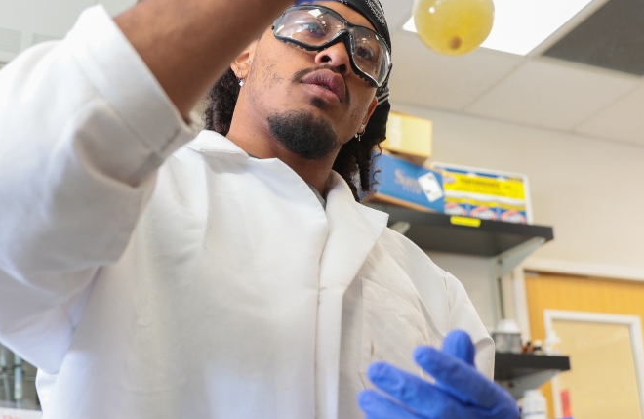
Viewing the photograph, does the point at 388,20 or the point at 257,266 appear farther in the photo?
the point at 388,20

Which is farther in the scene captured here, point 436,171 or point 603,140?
point 603,140

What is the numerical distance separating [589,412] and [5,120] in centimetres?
325

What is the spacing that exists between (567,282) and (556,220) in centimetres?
31

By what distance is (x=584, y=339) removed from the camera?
3555 mm

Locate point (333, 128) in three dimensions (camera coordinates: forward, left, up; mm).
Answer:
(1206, -18, 129)

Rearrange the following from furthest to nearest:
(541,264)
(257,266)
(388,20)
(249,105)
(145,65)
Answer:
(541,264) → (388,20) → (249,105) → (257,266) → (145,65)

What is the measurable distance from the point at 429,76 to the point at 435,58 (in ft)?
0.59

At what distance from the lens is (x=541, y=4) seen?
9.38 feet

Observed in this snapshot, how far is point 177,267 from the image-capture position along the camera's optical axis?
892 millimetres

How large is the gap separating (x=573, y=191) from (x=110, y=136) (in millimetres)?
3544

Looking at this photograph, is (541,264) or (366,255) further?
(541,264)

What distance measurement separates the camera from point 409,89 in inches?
139

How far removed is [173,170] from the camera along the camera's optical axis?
1.01 meters

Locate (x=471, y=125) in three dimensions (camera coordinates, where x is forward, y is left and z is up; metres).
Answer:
(3.76, -0.74, 0.41)

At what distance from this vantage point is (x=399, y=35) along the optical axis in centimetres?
309

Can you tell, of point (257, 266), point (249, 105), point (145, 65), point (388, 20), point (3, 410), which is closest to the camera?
point (145, 65)

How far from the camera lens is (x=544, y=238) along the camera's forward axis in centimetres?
319

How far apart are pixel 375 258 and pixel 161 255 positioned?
1.19ft

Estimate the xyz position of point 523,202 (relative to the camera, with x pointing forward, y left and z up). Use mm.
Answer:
(3299, -863, 30)

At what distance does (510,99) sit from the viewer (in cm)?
360

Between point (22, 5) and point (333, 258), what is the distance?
1746 millimetres

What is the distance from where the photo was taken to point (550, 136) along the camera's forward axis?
392 cm
